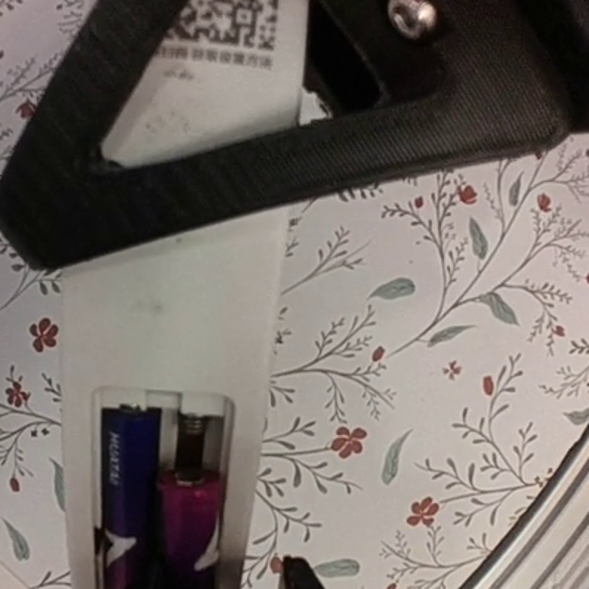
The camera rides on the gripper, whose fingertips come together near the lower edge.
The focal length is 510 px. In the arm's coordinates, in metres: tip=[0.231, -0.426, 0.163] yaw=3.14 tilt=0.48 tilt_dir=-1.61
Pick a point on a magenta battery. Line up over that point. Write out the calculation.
Magenta battery: pixel (191, 492)
Going straight down, the gripper lands at: (224, 582)
Error right in the picture ≈ -0.006 m
Error up in the picture ≈ 0.023 m
Picture right, in the arm's axes = (cos(yaw), sin(yaw)) = (cos(3.14), sin(3.14)) = (-1.000, 0.002)
Picture up, in the arm's axes = (-sin(yaw), cos(yaw)) = (-0.002, -1.000)
Move = error right · picture right + error up · picture up = -0.006 · (-1.000, 0.002) + 0.023 · (-0.002, -1.000) = (0.006, -0.023) m
Goal = tip + move = (0.231, -0.426) + (0.006, -0.023) = (0.237, -0.449) m
Length of the move = √(0.006² + (-0.023)²) = 0.024 m
Lined up before the move (within 0.02 m)? 0.024 ≥ 0.02, so no
